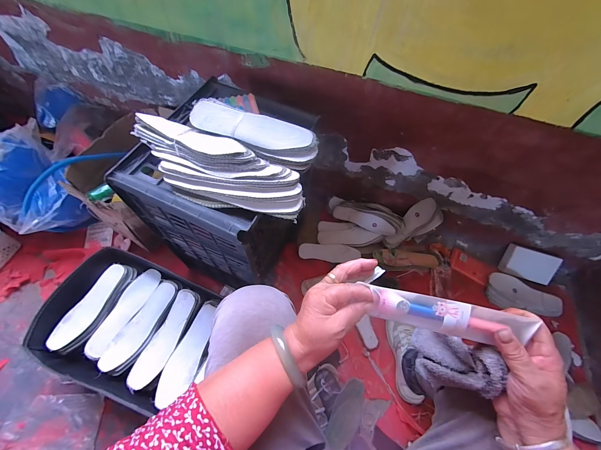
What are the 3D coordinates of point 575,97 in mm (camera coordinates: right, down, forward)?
(546, -254, 508)

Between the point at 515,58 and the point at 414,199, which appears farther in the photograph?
the point at 414,199

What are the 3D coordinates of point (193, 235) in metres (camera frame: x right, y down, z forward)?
(-0.222, 0.022, 0.533)

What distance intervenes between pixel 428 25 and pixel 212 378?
673 millimetres

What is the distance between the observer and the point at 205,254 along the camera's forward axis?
642 millimetres

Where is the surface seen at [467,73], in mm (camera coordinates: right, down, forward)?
(342, -310, 523)

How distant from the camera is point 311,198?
99.9 centimetres

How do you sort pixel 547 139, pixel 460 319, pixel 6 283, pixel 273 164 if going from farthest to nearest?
pixel 6 283 > pixel 547 139 > pixel 273 164 > pixel 460 319

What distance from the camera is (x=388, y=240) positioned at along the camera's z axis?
0.92m

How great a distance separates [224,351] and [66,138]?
90.3cm

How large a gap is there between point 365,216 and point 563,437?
0.70 meters

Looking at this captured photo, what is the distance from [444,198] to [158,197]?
807 mm

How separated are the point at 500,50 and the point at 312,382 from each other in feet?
2.85

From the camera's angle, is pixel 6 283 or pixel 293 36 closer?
pixel 293 36

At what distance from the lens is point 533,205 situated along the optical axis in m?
0.75

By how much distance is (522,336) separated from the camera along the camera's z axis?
0.936ft

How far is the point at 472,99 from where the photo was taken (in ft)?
1.83

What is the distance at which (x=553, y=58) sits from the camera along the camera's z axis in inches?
18.46

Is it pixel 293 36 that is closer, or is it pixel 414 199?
pixel 293 36

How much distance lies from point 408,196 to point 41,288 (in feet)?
4.00

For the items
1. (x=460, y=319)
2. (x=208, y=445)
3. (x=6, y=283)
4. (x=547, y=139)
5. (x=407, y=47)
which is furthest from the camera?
(x=6, y=283)

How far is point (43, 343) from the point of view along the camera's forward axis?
595mm

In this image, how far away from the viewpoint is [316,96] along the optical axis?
26.02 inches
